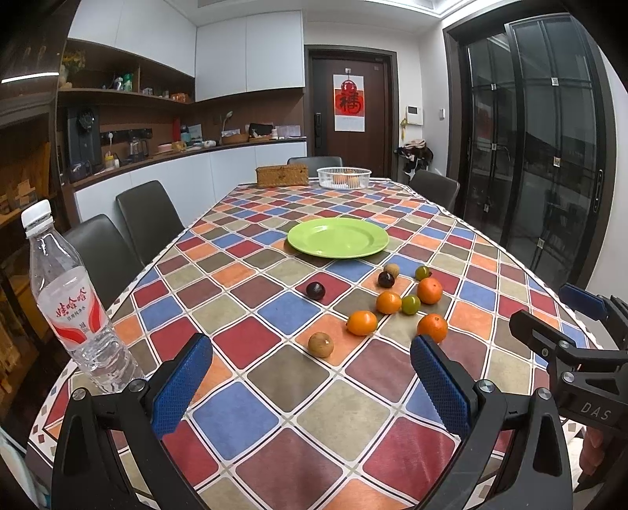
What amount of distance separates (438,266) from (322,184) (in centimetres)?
78.4

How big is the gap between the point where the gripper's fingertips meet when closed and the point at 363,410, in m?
0.135

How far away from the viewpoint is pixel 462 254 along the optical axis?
475 millimetres

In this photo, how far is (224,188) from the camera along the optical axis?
2.114 meters

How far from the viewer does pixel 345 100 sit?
213.5 cm

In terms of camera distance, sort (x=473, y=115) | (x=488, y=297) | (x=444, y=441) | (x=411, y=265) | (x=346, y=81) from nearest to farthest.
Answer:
(x=444, y=441) < (x=488, y=297) < (x=411, y=265) < (x=473, y=115) < (x=346, y=81)

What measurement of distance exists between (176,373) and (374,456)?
0.182 metres

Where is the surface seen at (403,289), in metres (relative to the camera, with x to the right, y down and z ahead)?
(0.148, 0.036, 0.370)

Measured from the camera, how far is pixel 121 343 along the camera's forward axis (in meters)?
0.178

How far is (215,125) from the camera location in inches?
79.55

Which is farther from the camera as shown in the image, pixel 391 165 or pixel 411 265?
pixel 391 165

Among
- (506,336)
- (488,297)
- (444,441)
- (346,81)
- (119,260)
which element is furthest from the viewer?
(346,81)

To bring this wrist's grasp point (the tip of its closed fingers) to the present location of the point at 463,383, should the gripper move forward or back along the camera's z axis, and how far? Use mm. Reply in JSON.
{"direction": "back", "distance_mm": 65}

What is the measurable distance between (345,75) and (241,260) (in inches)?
102.20

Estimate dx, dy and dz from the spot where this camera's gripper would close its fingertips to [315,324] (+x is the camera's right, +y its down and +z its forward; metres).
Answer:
(0.005, 0.041, 0.183)

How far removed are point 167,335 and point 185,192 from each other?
1552 millimetres

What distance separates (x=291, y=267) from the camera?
1.459 ft

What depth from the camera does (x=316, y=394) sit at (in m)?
0.220

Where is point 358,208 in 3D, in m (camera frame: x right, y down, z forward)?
(0.156, -0.191, 0.771)

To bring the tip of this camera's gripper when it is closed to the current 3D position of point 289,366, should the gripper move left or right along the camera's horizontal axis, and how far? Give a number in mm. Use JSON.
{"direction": "left", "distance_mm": 25}

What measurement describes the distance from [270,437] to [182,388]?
148 mm

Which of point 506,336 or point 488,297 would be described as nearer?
point 506,336

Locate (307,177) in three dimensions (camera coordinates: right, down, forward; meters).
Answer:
(-0.022, -0.441, 1.138)

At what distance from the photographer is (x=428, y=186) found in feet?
3.056

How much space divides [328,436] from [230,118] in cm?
259.3

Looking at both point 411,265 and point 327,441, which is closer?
point 327,441

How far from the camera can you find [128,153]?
122.7 cm
